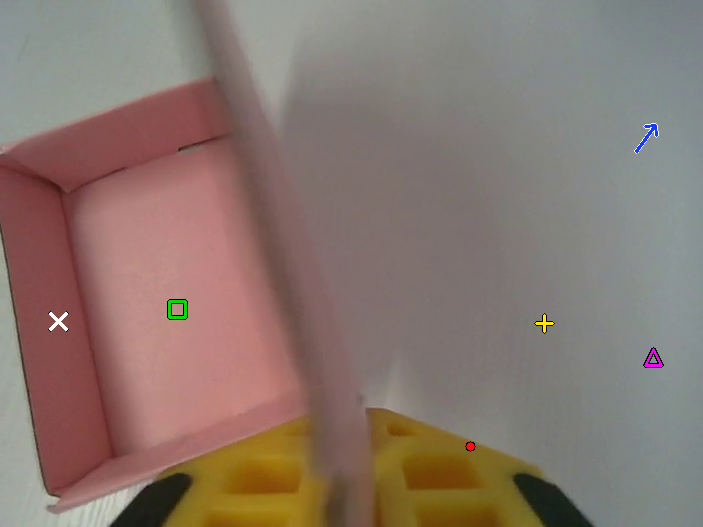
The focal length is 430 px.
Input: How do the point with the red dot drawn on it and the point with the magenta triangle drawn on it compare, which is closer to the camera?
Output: The point with the red dot drawn on it sits closer.
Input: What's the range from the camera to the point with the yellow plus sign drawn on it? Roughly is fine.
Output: About 199 mm from the camera.
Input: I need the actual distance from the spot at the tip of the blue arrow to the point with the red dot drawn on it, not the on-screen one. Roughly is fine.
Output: roughly 226 mm
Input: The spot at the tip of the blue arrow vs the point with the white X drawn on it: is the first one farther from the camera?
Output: yes
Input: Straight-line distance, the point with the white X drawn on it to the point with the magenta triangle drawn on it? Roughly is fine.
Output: It comes to 267 mm.
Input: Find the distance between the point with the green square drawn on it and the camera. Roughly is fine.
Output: 202 mm or so.
